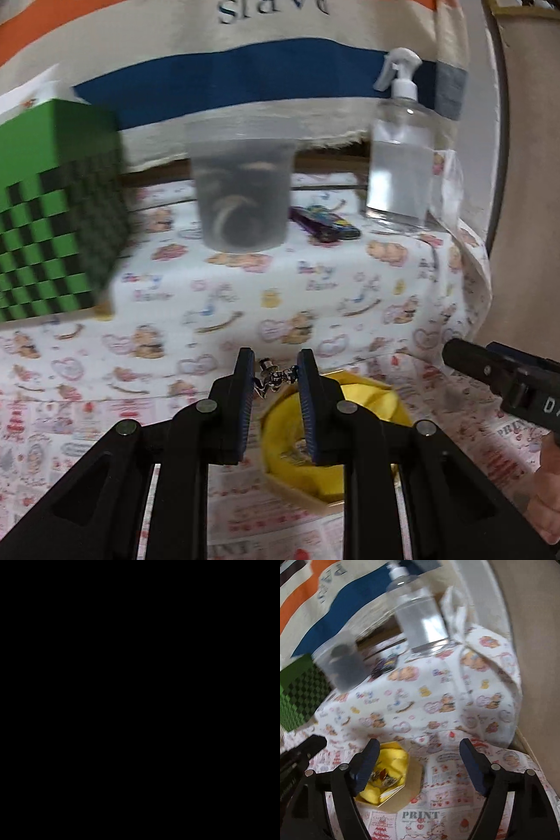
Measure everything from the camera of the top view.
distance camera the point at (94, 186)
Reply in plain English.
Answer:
14.6 cm from the camera.
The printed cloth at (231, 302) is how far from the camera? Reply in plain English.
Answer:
Depth: 19.9 cm.
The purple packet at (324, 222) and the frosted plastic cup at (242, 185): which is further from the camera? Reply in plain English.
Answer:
The purple packet, it's more distant.
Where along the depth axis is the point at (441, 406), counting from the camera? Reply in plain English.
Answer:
The camera is 24.1 cm from the point at (441, 406).
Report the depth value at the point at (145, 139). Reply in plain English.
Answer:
Estimated at 20.3 cm.
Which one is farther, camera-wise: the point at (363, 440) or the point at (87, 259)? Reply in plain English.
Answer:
The point at (87, 259), by depth.
